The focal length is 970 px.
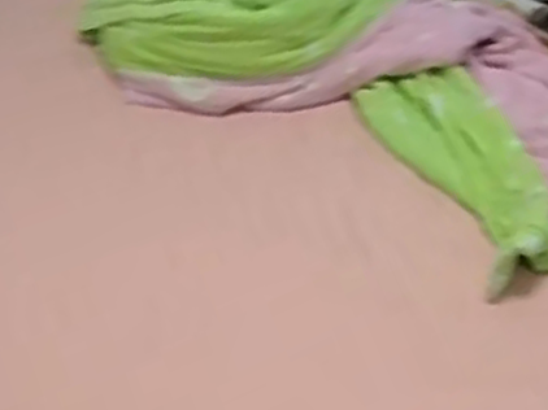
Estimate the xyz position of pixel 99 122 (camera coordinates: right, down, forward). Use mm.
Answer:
(-269, -128, 1527)

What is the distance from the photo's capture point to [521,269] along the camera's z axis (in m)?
1.216

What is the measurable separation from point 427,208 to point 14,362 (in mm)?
569

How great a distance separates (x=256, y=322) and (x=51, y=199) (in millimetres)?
330

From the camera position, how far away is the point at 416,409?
1077mm

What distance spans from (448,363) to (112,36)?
803 mm

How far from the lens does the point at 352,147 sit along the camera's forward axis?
1.423 meters

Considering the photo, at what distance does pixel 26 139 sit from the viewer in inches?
57.96

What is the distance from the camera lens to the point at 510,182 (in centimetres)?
125.9

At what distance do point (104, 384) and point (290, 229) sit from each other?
0.329m

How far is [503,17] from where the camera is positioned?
1595 millimetres

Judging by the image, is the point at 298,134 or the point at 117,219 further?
the point at 298,134

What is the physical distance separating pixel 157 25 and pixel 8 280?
555 mm

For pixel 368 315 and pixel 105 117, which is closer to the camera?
pixel 368 315

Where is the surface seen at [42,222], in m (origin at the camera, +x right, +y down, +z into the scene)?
(-0.287, 0.021, 1.239)

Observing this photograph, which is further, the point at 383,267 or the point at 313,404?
the point at 383,267

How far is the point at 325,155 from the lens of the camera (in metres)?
1.408

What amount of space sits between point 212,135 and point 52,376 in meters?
0.508

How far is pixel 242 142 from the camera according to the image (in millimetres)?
1440

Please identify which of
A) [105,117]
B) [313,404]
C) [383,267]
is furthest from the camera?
[105,117]

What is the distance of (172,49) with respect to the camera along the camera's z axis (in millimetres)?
1533

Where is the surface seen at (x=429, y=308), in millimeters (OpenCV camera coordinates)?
(190, 127, 1186)

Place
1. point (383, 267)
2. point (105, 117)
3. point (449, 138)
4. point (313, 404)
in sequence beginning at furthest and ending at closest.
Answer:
1. point (105, 117)
2. point (449, 138)
3. point (383, 267)
4. point (313, 404)
